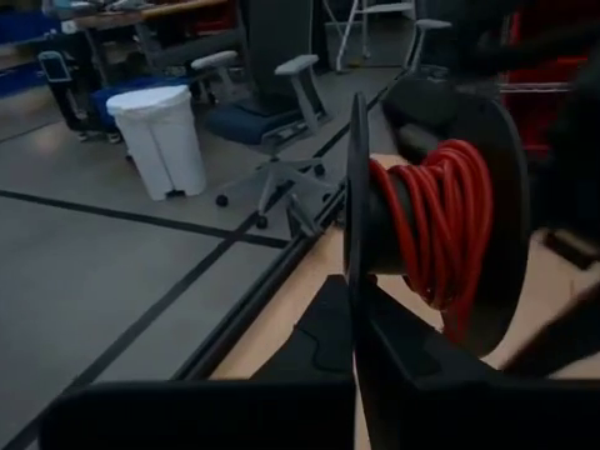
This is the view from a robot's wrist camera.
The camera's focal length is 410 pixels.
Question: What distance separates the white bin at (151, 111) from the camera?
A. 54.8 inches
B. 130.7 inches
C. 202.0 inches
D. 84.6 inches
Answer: D. 84.6 inches

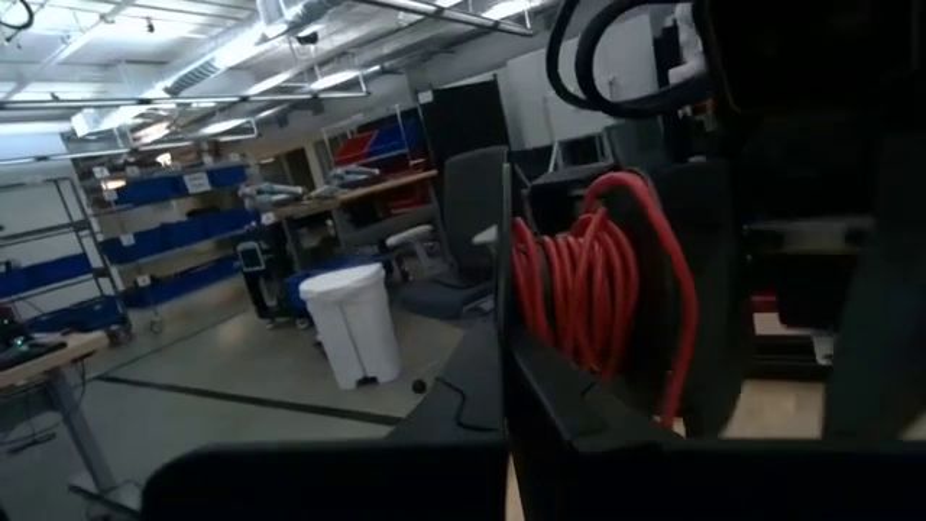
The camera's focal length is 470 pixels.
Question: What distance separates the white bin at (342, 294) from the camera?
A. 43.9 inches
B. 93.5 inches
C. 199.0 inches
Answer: B. 93.5 inches

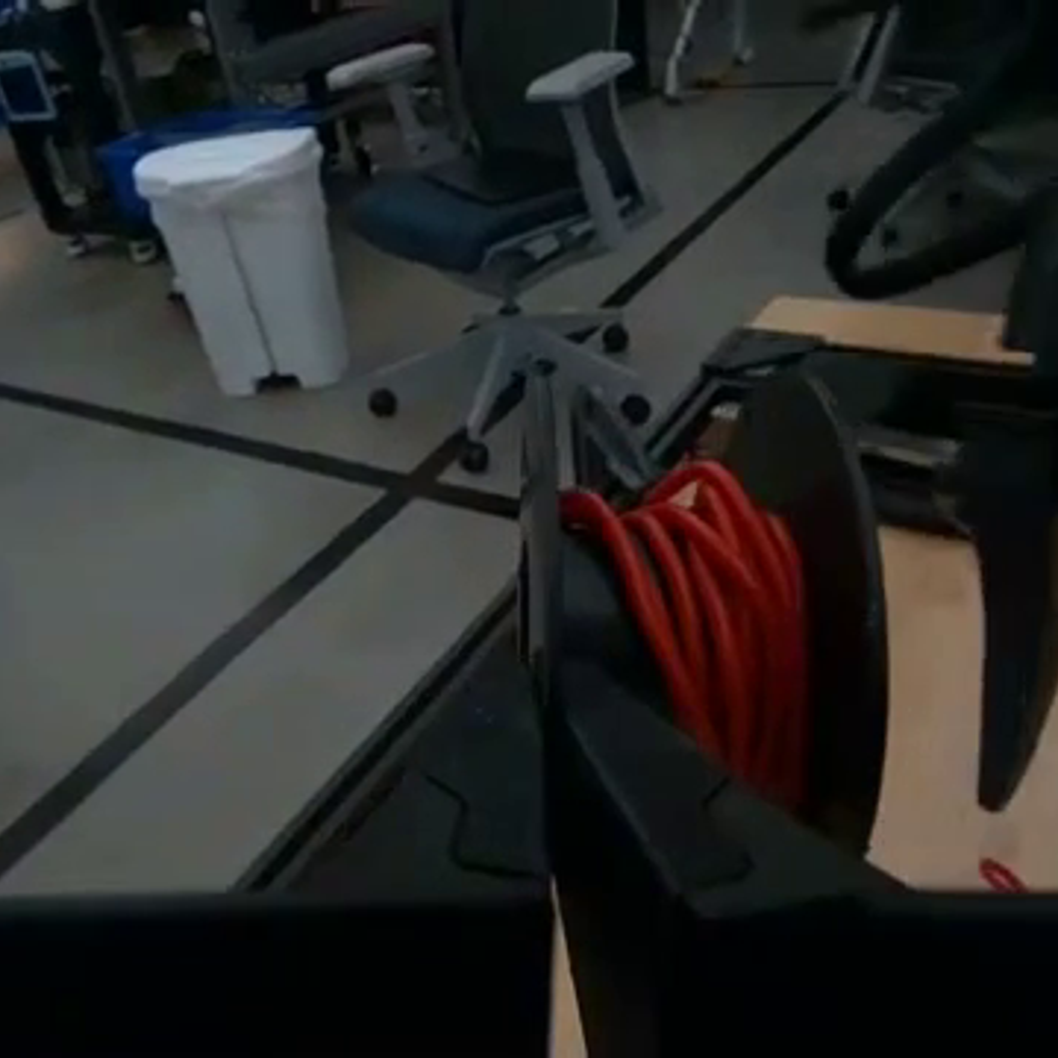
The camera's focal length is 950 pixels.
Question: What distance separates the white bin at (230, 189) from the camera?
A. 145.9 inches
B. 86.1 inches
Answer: B. 86.1 inches

